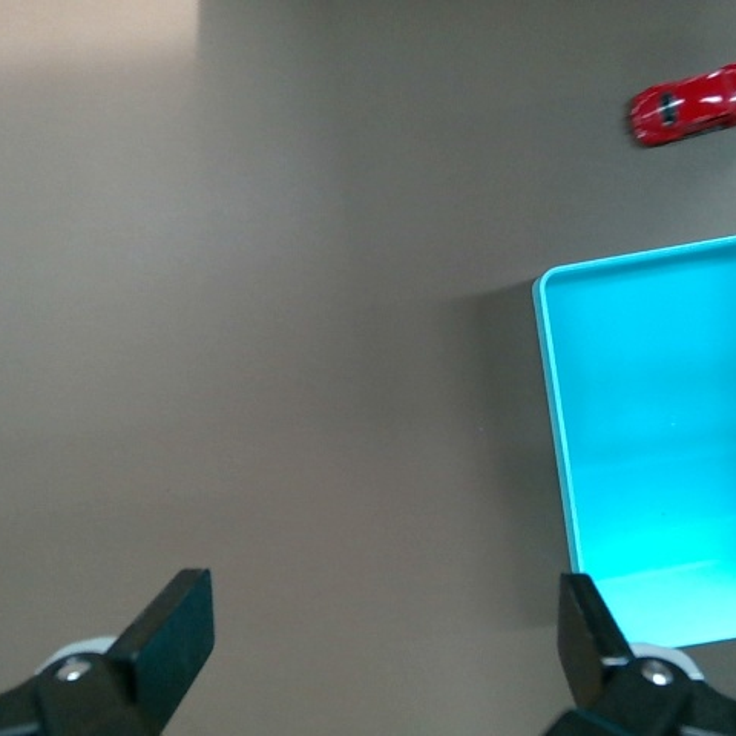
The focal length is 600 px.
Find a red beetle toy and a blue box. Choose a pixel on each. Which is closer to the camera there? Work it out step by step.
Red beetle toy: pixel (724, 98), depth ≈ 49.5 cm
Blue box: pixel (713, 364), depth ≈ 54.5 cm
Depths: 49.5 < 54.5
Closer to the camera: red beetle toy
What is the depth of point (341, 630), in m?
0.596
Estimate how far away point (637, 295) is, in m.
0.534
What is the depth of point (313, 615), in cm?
59.3
